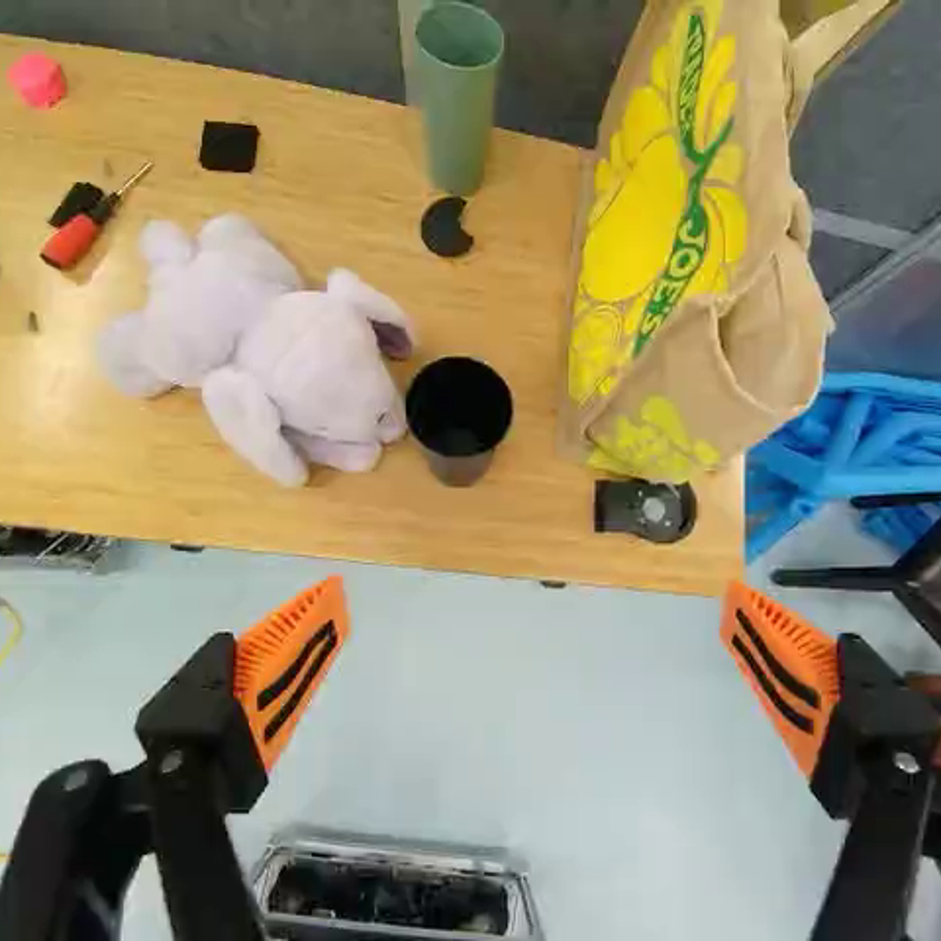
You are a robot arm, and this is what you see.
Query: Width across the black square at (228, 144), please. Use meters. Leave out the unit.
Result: 0.067
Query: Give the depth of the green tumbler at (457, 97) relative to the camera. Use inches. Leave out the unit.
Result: 18.5
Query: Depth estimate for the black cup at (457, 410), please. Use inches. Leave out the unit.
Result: 19.2
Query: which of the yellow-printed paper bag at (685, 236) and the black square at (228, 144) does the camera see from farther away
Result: black square
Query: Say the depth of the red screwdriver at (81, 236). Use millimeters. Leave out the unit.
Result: 499
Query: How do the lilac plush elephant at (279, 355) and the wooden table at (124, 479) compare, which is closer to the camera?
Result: lilac plush elephant
